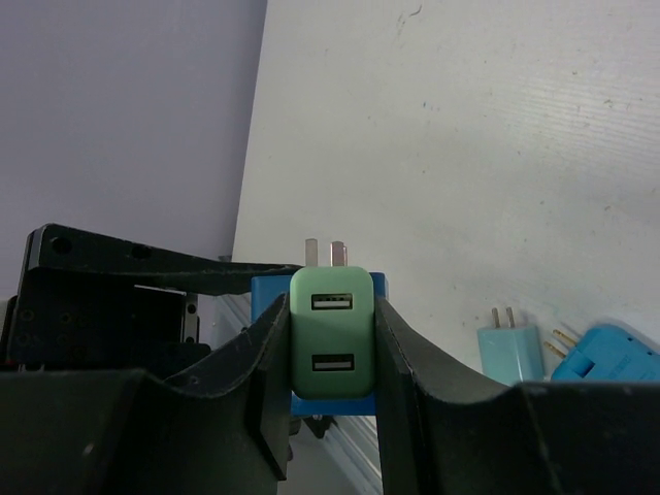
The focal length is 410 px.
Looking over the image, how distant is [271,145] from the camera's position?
0.611 meters

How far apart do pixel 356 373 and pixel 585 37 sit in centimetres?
30.9

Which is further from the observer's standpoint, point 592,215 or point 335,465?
point 335,465

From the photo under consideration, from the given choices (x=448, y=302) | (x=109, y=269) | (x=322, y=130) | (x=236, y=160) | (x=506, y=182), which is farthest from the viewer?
(x=236, y=160)

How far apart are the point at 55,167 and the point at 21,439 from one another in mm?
662

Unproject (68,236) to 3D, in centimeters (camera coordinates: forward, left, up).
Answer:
(18.0, 12.1, 0.8)

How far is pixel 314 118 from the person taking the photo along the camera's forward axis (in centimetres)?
52.2

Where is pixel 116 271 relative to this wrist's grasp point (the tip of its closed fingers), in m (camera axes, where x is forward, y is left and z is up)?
(0.035, 0.101, 0.010)

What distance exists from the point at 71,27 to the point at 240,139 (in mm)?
272

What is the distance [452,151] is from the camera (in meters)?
0.362

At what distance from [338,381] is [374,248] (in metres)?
0.343

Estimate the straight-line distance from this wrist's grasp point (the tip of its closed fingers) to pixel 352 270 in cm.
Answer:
2.7

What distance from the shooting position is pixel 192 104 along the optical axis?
24.87 inches

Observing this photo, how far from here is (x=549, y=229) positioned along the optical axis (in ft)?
0.985

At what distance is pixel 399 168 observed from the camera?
0.412 m

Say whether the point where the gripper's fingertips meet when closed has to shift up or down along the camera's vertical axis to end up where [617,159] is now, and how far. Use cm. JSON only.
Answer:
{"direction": "up", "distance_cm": 8.0}

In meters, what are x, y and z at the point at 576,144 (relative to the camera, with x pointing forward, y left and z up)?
(0.281, -0.167, 0.076)

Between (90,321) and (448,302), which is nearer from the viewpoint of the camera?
(90,321)

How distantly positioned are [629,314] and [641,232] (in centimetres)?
5.4

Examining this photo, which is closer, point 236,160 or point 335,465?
point 335,465

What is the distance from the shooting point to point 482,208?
0.343 m

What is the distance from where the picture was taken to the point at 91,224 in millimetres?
618

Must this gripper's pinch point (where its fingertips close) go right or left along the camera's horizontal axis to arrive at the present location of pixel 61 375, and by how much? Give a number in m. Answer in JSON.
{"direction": "left", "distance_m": 0.022}

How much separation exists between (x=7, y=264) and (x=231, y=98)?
413mm

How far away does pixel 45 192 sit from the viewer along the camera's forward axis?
567mm

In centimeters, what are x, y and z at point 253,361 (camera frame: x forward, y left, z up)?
(8.2, 1.7, -2.2)

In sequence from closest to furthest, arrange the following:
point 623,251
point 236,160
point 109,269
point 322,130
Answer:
point 109,269 < point 623,251 < point 322,130 < point 236,160
